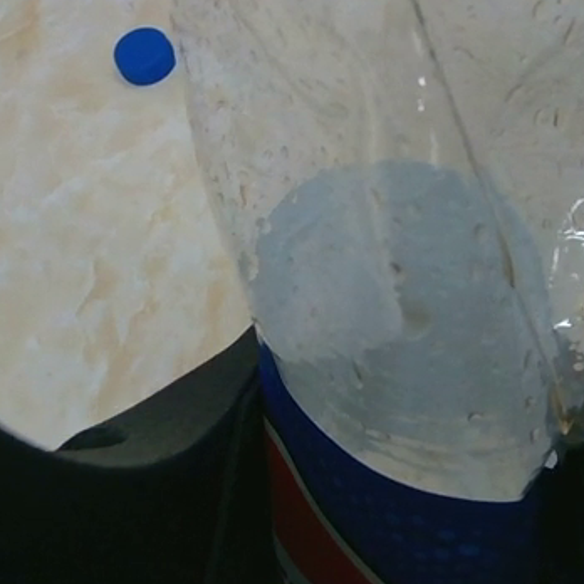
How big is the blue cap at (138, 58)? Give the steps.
Actual size ≈ 3.0 cm
Edge pixels: (118, 69), (170, 43)
Apparent size = √((170 - 118)² + (69 - 43)²) = 58 px
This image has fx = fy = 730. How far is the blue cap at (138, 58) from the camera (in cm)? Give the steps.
Depth = focal length · actual size / apparent size = 730 · 3.0 / 58 = 37.8 cm
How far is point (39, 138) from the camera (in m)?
0.370
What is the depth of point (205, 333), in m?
0.309
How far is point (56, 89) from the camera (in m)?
0.385
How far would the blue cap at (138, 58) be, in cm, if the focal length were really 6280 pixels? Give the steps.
Depth = focal length · actual size / apparent size = 6280 · 3.0 / 58 = 324.8 cm
